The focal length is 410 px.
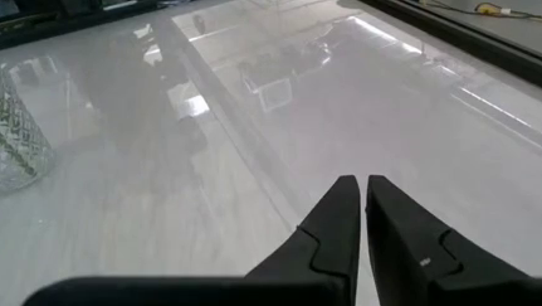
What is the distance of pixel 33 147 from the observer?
34.3cm

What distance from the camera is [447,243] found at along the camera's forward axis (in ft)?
0.216

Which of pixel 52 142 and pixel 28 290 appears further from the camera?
pixel 52 142

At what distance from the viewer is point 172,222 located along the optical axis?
0.280 meters

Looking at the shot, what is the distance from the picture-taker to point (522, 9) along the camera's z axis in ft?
8.051

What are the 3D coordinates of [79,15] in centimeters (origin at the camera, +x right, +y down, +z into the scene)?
(-28.6, -20.9, 64.1)

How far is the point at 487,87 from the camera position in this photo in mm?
331

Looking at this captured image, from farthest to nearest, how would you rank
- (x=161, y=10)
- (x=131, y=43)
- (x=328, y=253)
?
(x=161, y=10) → (x=131, y=43) → (x=328, y=253)

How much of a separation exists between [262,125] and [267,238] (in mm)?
124

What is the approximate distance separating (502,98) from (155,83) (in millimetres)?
345

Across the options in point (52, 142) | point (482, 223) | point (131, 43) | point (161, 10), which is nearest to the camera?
point (482, 223)

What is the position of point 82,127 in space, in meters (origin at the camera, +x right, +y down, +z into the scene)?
(-0.173, -0.024, 0.402)

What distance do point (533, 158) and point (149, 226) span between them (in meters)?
0.263

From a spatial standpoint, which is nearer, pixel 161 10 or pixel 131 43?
pixel 131 43

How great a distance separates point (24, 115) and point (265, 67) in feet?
0.714

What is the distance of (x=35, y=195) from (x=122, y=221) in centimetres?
8.9

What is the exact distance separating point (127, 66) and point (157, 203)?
0.856ft

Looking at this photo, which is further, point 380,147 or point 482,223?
point 380,147

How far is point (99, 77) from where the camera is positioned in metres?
0.490

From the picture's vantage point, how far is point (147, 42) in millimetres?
554

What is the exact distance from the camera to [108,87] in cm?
46.1

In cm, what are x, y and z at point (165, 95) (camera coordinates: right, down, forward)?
(-10.5, -5.9, 42.6)

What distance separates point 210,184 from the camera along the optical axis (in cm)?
30.2
